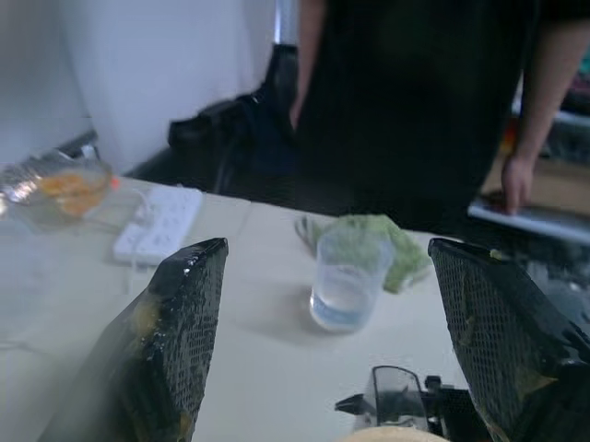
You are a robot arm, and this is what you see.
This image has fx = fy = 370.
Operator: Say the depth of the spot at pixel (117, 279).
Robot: The depth of the spot at pixel (117, 279) is 19.0 in.
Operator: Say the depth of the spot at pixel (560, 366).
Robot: The depth of the spot at pixel (560, 366) is 2.2 in.
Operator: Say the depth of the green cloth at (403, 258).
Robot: The depth of the green cloth at (403, 258) is 21.7 in.
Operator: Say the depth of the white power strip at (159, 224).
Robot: The depth of the white power strip at (159, 224) is 21.5 in.
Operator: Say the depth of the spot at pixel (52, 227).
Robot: The depth of the spot at pixel (52, 227) is 21.4 in.
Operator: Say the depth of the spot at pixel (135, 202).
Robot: The depth of the spot at pixel (135, 202) is 22.9 in.
